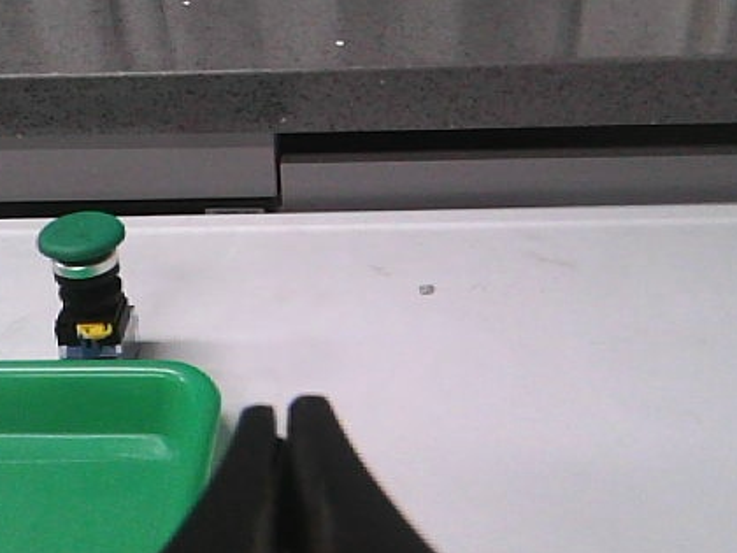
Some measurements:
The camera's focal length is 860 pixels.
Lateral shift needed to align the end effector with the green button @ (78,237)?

Close to 9.2 cm left.

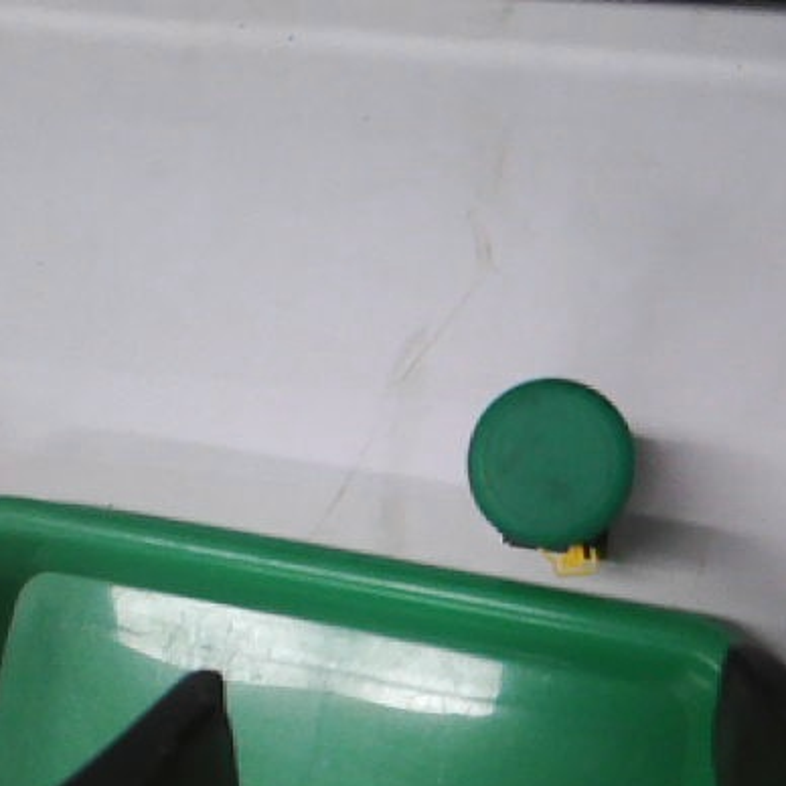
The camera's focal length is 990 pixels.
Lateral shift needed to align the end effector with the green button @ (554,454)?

Close to 1.7 cm right.

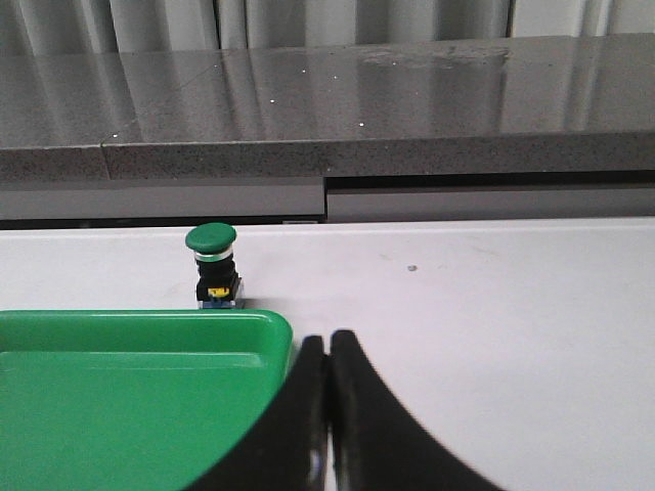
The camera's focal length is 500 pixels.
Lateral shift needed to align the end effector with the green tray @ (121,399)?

Close to 14.0 cm left.

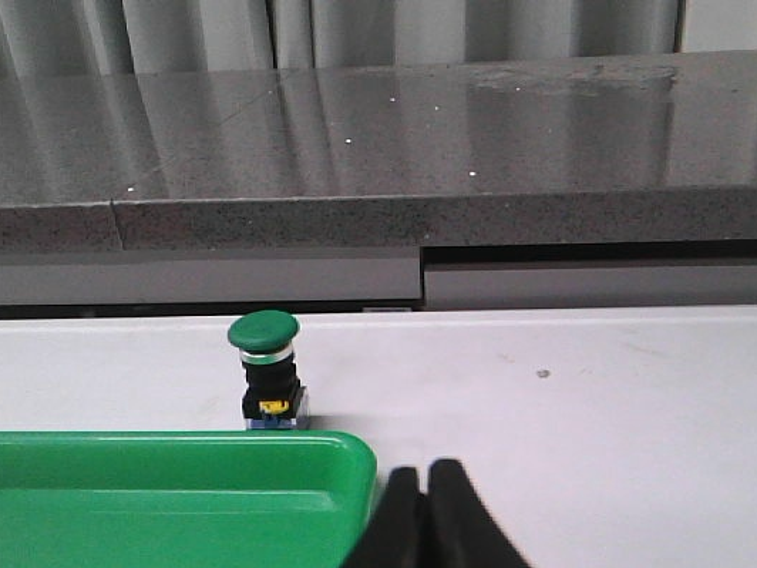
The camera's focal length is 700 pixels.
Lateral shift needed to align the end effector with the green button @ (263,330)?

Close to 8.9 cm left.

